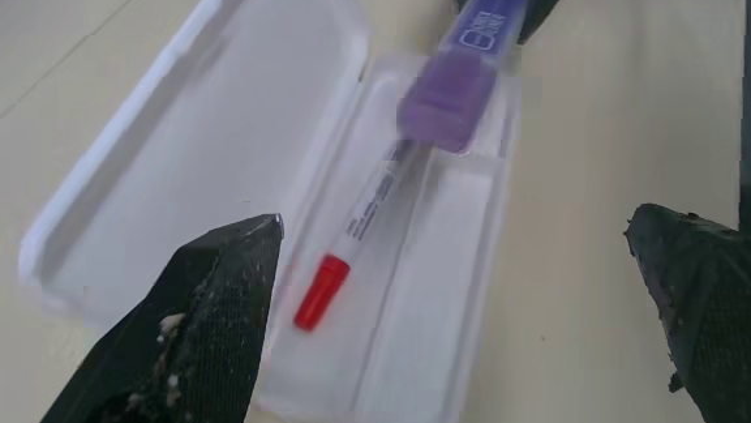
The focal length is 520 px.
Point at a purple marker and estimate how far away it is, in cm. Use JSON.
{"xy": [445, 103], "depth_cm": 20.7}
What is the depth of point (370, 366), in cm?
20.8
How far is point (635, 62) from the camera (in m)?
0.309
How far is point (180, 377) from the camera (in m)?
0.060
